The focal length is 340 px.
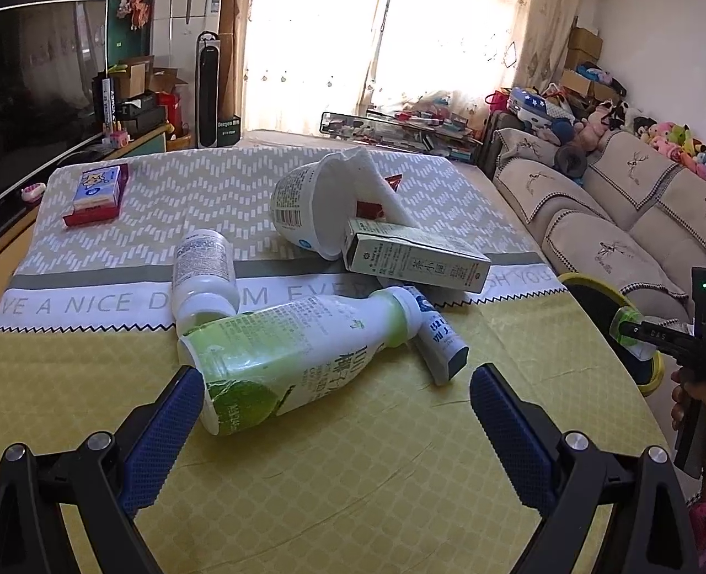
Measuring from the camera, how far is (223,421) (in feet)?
0.510

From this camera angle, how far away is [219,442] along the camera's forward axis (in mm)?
179

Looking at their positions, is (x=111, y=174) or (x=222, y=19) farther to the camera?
(x=222, y=19)

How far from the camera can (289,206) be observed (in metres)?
0.290

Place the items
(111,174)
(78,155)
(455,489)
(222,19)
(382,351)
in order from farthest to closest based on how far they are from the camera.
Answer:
(222,19)
(78,155)
(111,174)
(382,351)
(455,489)

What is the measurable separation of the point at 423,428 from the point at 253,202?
312 millimetres

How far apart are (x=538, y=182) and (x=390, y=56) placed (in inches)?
64.68

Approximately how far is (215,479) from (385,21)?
301.5 centimetres

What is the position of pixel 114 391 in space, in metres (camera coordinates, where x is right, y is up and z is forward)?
(-0.162, -0.073, 0.183)

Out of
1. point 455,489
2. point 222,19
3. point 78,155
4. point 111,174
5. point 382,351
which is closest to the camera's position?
point 455,489

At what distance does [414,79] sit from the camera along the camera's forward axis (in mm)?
2472

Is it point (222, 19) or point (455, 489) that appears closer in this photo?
point (455, 489)

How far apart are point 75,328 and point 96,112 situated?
1.986 m

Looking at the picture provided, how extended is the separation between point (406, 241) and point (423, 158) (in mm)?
321

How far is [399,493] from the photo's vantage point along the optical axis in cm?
17.4

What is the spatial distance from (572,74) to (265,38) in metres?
2.582

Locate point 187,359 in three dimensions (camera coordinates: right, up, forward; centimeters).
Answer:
(-8.6, -3.9, 16.1)

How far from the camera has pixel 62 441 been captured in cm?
14.1

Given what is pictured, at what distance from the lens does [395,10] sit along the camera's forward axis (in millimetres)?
2065

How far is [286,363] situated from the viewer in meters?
0.172

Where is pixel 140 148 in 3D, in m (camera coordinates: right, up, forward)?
(-1.228, 0.810, 1.583)

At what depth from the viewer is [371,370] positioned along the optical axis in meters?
0.237
